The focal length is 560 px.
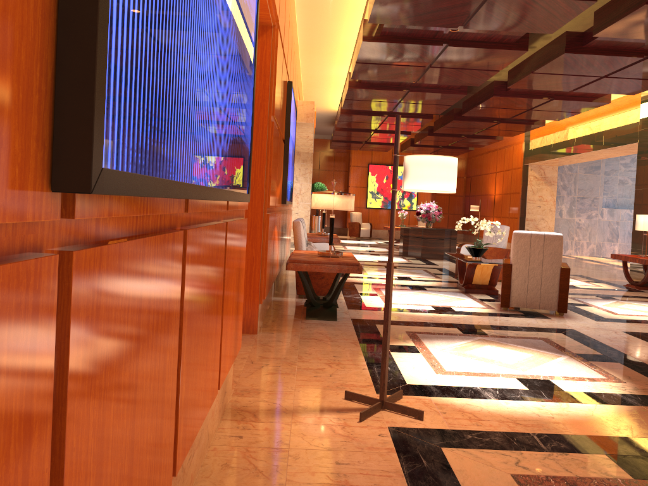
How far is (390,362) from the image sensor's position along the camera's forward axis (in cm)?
416

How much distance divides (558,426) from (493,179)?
18.2m

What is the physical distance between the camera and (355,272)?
17.5 ft

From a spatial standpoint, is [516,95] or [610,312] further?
[516,95]

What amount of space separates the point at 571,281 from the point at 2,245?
1063 cm

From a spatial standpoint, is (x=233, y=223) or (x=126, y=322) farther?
(x=233, y=223)

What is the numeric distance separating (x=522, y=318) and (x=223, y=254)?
474 centimetres

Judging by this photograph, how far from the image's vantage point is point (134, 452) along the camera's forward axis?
1256mm

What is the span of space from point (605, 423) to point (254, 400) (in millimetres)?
1976

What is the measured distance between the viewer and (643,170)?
11.0m

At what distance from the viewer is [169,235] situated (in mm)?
1465

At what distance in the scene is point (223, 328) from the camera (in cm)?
252

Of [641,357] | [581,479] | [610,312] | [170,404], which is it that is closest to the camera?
[170,404]

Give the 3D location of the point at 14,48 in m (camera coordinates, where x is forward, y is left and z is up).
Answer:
(0.68, 0.37, 0.21)

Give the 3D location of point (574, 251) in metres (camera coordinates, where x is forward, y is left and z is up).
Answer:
(17.48, -7.82, -0.97)

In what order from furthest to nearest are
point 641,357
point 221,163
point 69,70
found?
point 641,357, point 221,163, point 69,70

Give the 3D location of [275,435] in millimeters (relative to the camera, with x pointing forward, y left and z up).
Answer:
(2735, 236, -1049)

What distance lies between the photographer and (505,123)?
43.1 feet

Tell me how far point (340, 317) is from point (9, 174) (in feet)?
17.1

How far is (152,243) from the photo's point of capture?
132 centimetres

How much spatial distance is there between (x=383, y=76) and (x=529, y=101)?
125 inches

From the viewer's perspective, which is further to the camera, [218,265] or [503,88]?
[503,88]

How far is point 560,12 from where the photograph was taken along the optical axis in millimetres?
5859
